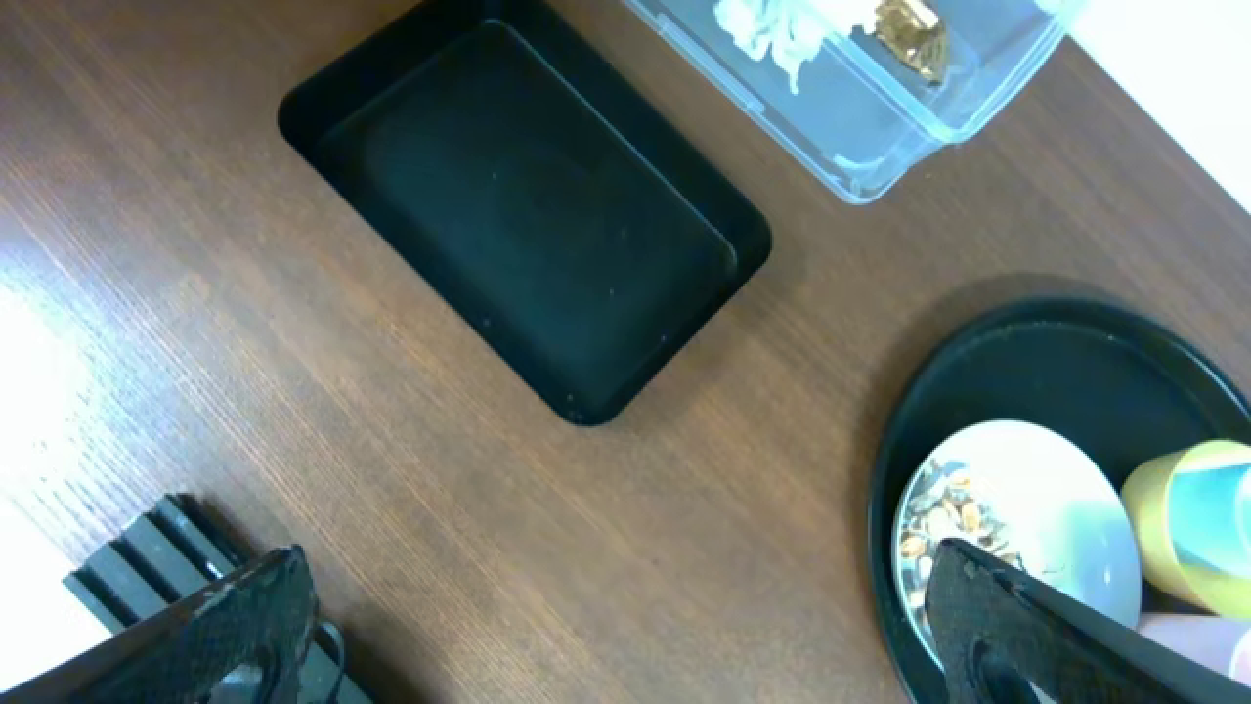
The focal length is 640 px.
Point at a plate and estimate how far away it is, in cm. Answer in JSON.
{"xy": [1048, 497], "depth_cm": 44.2}
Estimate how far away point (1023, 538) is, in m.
0.430
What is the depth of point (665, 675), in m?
0.379
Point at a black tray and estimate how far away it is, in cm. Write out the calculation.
Position in the image: (522, 233)
Edges: (427, 279), (624, 81)
Size in the image = √((624 - 427)² + (279 - 81)²) = 279 px
True size ≈ 19.0 cm
Distance from the camera = focal length × true size / size in the image = 640 × 19.0 / 279 = 43.6 cm
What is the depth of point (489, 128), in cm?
42.7
